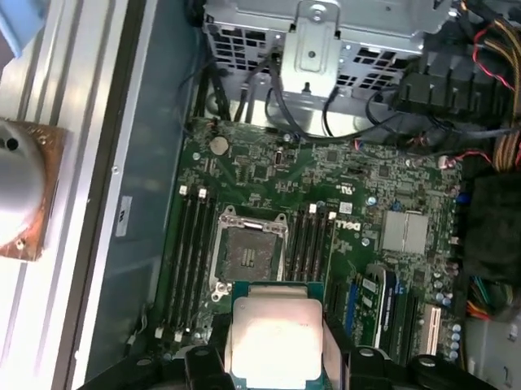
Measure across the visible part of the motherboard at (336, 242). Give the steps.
Actual size ≈ 30.2 cm
Edge pixels: (168, 233), (450, 249)
Size in pixels = √((450 - 168)² + (249 - 233)²) = 282 px
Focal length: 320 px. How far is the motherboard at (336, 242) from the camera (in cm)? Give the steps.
Depth = focal length × actual size / size in pixels = 320 × 30.2 / 282 = 34.3 cm
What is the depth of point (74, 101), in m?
0.382
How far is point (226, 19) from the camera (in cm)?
28.0
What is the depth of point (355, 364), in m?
0.102
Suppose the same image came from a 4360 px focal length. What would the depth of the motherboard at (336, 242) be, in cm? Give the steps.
Depth = focal length × actual size / size in pixels = 4360 × 30.2 / 282 = 466.9 cm
